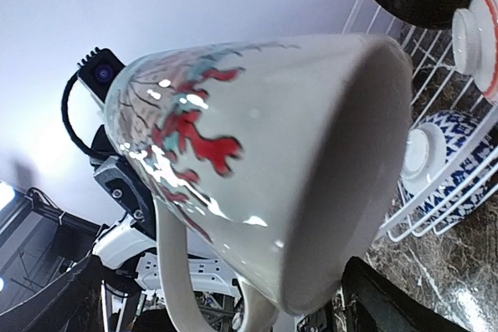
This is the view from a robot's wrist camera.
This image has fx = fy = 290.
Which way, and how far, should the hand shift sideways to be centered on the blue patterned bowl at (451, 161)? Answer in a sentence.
Taken left-right from the claw, the blue patterned bowl at (451, 161) is located 14.1 cm to the right.
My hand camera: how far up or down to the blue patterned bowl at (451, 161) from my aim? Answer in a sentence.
To bring the jaws onto the blue patterned bowl at (451, 161) vertically in the wrist view, the gripper should travel 1.1 cm up.
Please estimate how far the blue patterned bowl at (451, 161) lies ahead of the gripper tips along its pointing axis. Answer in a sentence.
Looking down the gripper's axis, the fingertips are behind the blue patterned bowl at (451, 161) by 5.5 cm.
